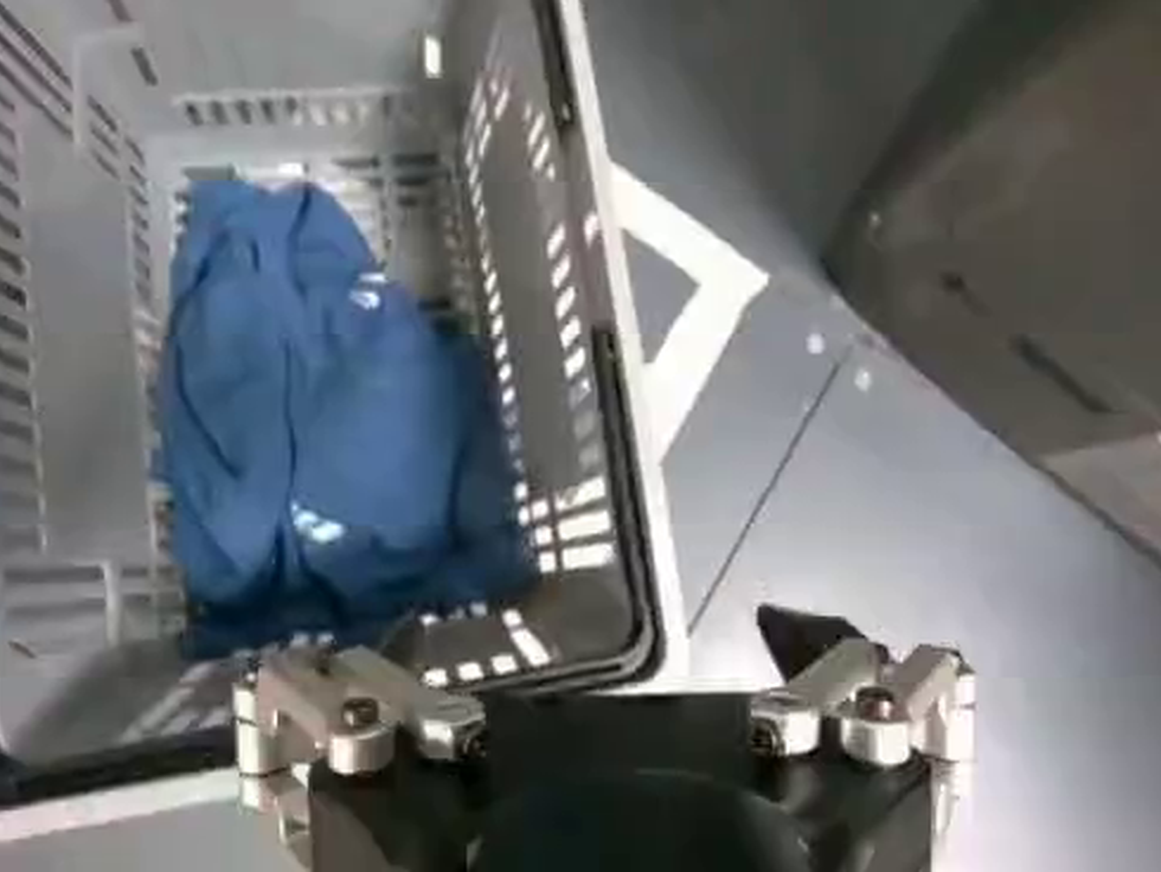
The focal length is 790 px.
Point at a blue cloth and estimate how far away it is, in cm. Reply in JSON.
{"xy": [337, 477], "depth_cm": 49.7}
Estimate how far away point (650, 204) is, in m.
0.634
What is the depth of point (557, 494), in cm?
44.8
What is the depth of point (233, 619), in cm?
48.8
